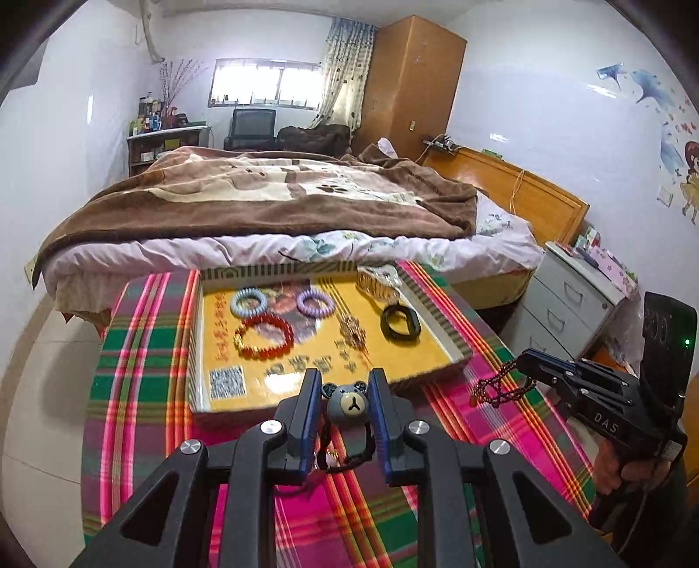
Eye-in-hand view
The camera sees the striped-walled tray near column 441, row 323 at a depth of 37.0cm.
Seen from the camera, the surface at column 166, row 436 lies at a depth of 19.1cm.
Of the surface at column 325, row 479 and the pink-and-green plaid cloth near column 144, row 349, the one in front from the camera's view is the surface at column 325, row 479.
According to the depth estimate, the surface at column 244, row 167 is 112.5cm from the camera.
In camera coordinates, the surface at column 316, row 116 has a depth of 220.1cm.
